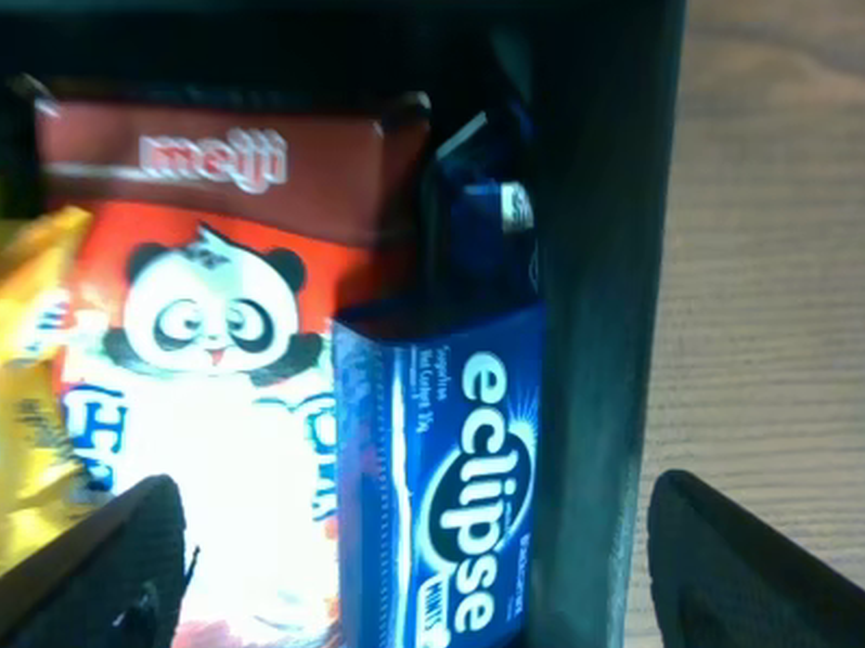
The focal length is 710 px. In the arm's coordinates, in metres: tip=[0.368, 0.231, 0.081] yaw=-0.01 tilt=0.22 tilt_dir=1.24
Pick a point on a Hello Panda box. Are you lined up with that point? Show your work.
Hello Panda box: pixel (250, 204)
Where the gripper would land: (398, 434)
Gap right in the image ≈ -0.025 m
Gap up in the image ≈ 0.039 m
Image right, in the arm's axes = (cos(yaw), sin(yaw)) = (cos(-0.01), sin(-0.01)) = (1.000, -0.010)
Image up, in the arm's axes = (-sin(yaw), cos(yaw)) = (0.010, 1.000)
Move = gap right × image right + gap up × image up = -0.025 × (1.000, -0.010) + 0.039 × (0.010, 1.000) = (-0.025, 0.039) m
Target = tip + move = (0.368, 0.231) + (-0.025, 0.039) = (0.343, 0.270) m
Length of the move = √((-0.025)² + 0.039²) = 0.046 m
Lined up (within 0.02 m)? 0.046 ≥ 0.02, so no
